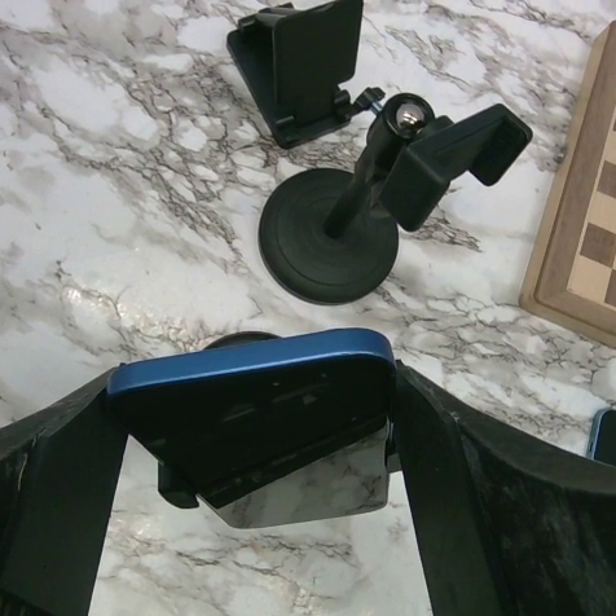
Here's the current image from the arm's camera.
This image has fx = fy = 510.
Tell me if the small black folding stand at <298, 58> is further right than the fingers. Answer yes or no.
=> Yes.
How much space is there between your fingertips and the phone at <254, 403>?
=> I'd put it at 1.6 centimeters.
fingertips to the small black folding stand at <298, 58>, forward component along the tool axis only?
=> Around 28.5 centimeters to go.
